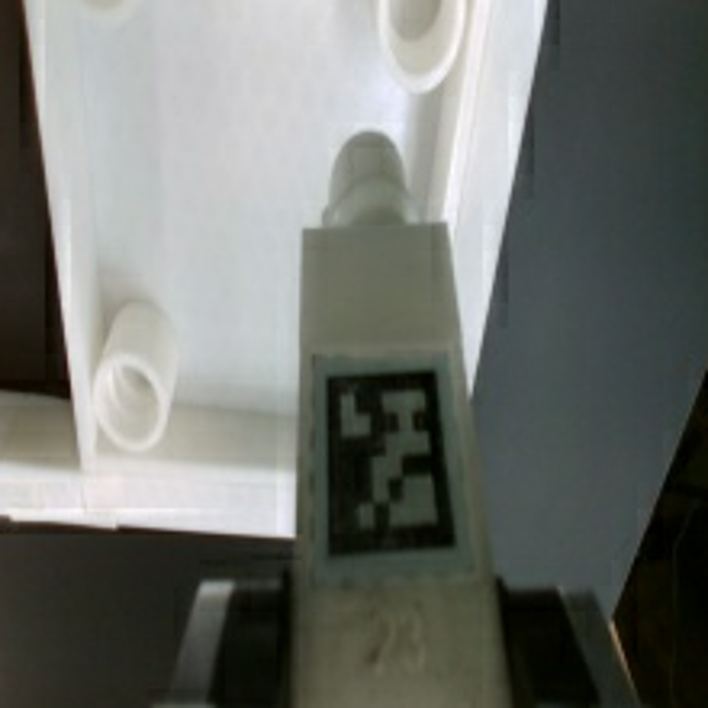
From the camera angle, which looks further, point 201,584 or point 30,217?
point 201,584

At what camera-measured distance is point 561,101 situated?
232 millimetres

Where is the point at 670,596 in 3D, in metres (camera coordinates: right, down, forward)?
(0.731, 0.315, 1.170)

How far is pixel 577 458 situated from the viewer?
308 millimetres

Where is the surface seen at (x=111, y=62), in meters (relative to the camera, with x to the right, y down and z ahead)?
(-0.100, -0.068, 0.211)

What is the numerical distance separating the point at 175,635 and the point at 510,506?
22.1cm

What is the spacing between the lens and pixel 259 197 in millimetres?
236

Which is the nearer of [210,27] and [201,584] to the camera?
[210,27]

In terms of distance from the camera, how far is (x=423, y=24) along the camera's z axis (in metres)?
0.200

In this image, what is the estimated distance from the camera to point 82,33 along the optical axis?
0.679 ft

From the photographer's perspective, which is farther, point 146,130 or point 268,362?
point 268,362

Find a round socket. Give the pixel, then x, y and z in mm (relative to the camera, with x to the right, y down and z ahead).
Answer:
[136, 374], at (-109, 6, 256)

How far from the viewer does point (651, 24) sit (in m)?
0.222

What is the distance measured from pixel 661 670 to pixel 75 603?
1.205m

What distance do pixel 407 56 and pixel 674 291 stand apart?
17.3cm

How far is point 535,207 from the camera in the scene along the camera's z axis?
24.9 cm

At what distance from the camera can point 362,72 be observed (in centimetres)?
22.0

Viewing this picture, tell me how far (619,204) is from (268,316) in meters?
0.178
